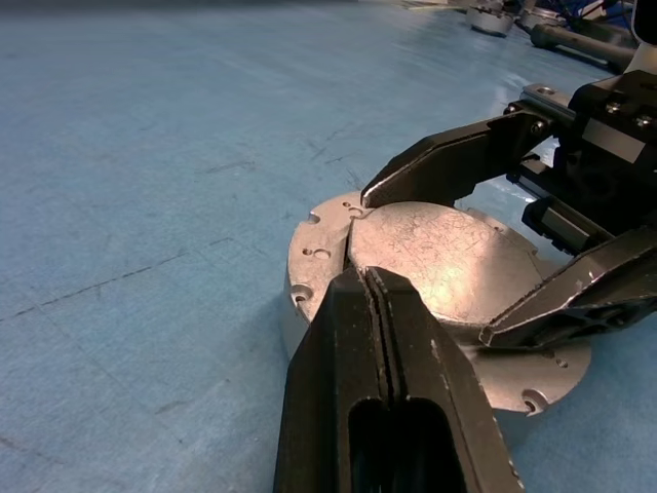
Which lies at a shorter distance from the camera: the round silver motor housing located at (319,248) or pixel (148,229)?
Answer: round silver motor housing located at (319,248)
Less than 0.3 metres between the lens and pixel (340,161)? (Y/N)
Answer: Y.
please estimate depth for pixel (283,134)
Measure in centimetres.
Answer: 27.1
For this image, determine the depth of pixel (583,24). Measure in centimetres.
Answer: 80.6
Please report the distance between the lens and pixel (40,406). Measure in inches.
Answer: 4.3
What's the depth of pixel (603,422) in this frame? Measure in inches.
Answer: 5.5
